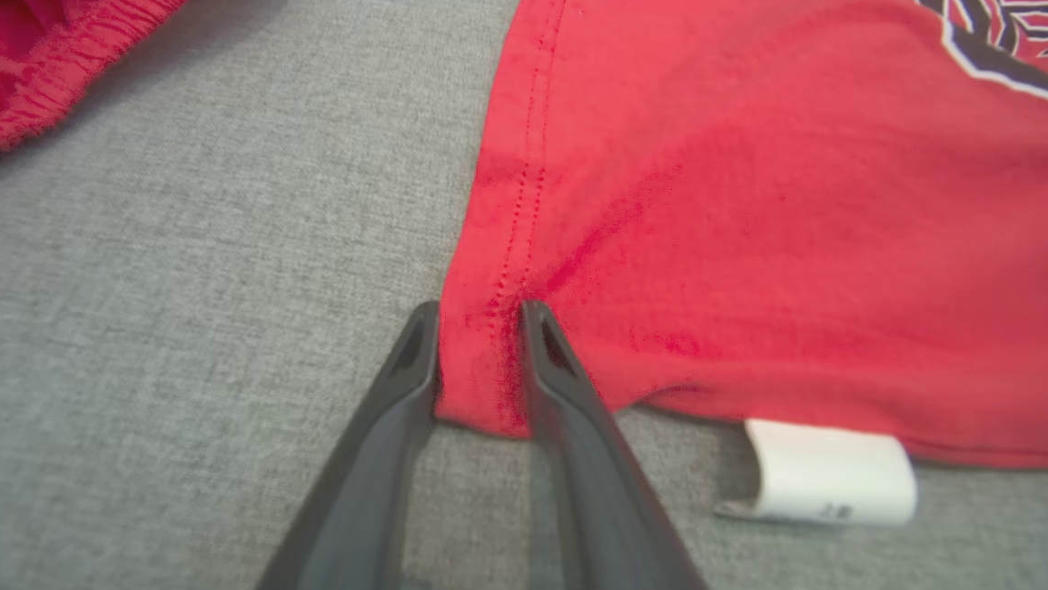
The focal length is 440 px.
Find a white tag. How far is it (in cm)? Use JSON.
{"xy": [837, 480], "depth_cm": 7.2}
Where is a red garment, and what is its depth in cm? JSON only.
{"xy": [761, 201], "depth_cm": 11.2}
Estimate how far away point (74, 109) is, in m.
0.114
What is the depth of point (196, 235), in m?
0.099
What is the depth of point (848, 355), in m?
0.098
